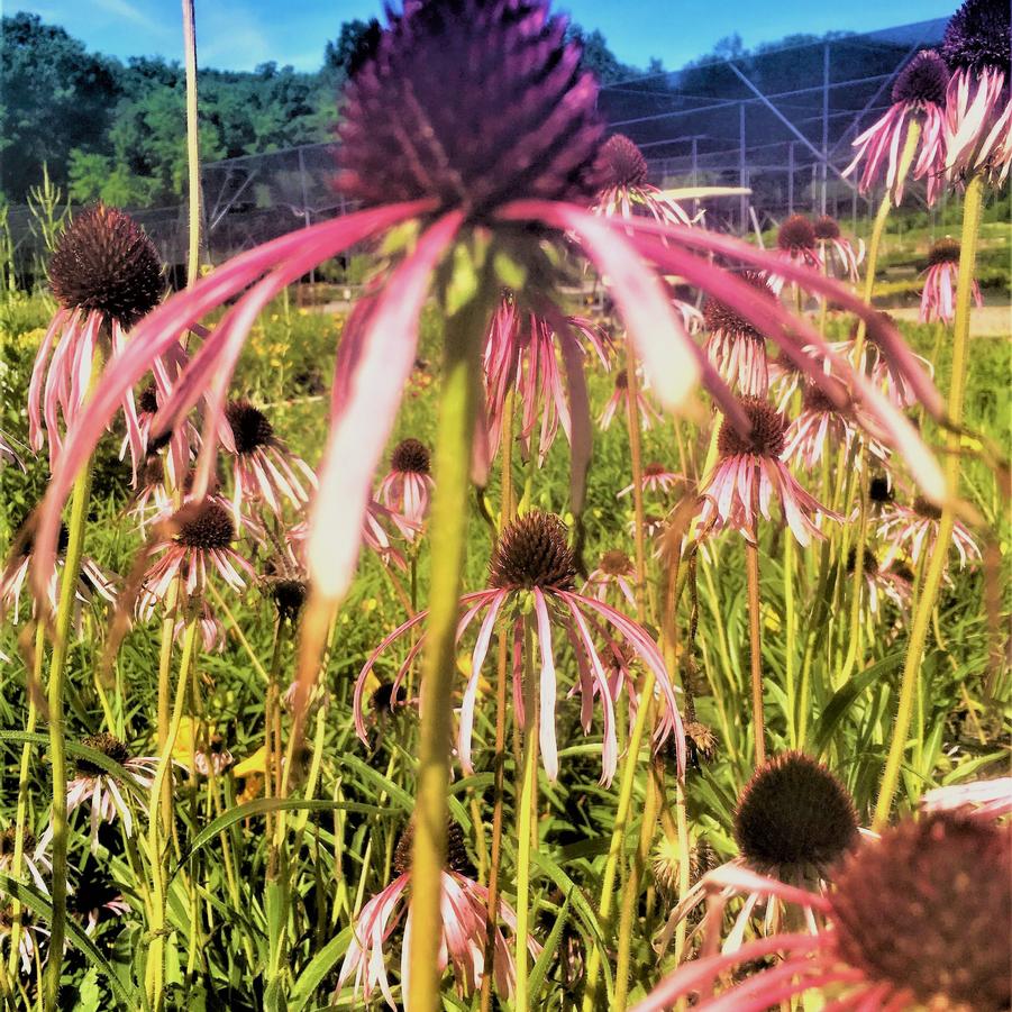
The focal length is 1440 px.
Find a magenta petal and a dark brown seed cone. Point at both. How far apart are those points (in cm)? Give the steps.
Magenta petal: at (368, 413), depth ≈ 18.3 cm
Dark brown seed cone: at (794, 816), depth ≈ 30.1 cm
Gap in the image plane ≈ 10.9 cm
Depth gap = 30.1 - 18.3 = 11.8 cm
Total distance = sqrt(gap in the image plane^2 + depth gap^2) = sqrt(10.9^2 + 11.8^2) = 16.1 cm
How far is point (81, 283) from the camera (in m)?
0.364
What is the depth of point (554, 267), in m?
0.224
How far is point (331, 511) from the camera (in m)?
0.179
